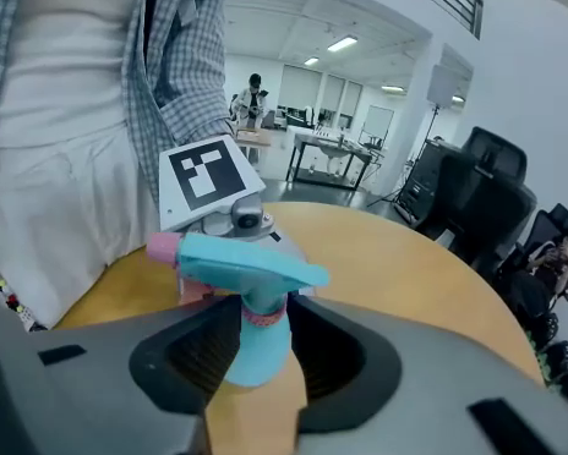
closest to cam between pixel column 208, row 75 and pixel column 315, row 184?
Answer:
pixel column 208, row 75
What's the straight distance from pixel column 393, row 55 over to pixel column 129, row 92? Use metres. Just the number.
Answer:
4.60
Given pixel column 358, row 70 and pixel column 393, row 55, return the one closer to the camera.
Answer:
pixel column 393, row 55
Distance of pixel column 129, row 92 from the lens? Use metres. Just the number.
Answer:
0.14
For the log: distance between pixel column 291, row 176 and pixel column 315, row 184? Use metres. Just the number.
Answer:
0.34
